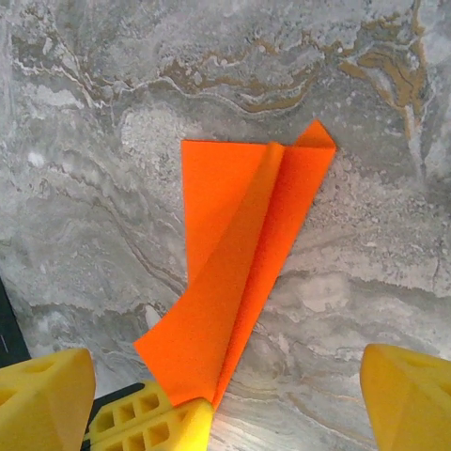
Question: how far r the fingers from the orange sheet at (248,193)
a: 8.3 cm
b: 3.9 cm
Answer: a

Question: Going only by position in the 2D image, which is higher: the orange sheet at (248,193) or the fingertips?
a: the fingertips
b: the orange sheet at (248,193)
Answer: b

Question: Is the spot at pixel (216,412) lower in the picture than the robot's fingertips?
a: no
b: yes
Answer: b

